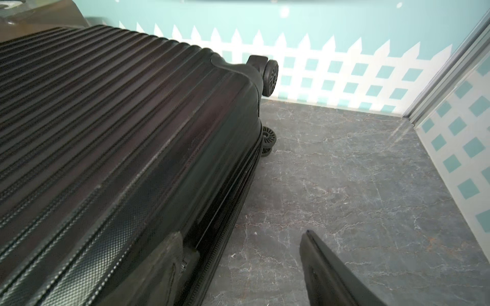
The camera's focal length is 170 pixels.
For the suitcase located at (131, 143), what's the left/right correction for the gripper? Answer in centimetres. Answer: 8.3 centimetres to the left.
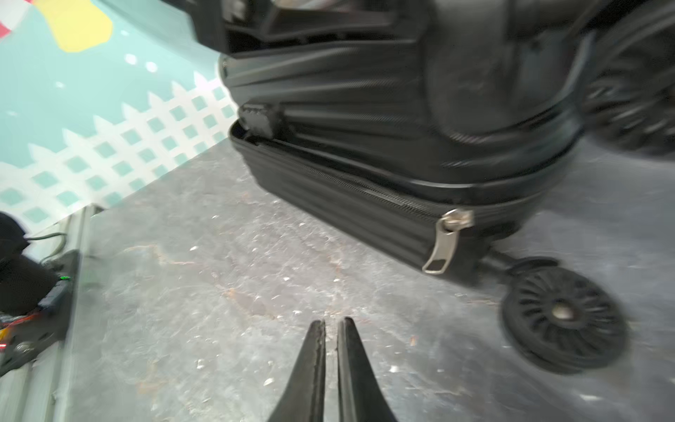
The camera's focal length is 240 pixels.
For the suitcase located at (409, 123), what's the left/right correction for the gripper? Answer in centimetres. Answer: 4.0 centimetres to the right.
